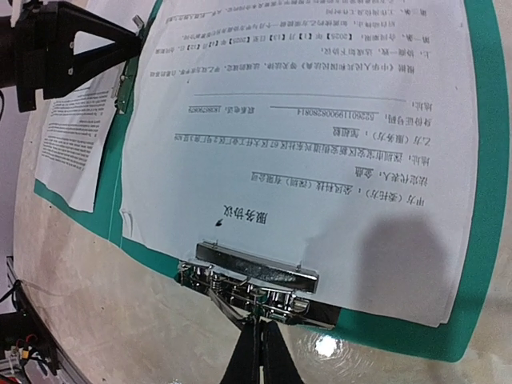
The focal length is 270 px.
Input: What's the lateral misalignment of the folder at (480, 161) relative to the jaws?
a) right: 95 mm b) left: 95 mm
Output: a
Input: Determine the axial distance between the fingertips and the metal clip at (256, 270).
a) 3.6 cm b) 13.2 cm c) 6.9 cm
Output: a
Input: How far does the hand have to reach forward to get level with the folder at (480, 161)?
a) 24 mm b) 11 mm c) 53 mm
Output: a
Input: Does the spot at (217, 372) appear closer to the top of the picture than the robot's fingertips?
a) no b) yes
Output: a
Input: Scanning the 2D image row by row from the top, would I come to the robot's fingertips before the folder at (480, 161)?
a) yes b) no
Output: b
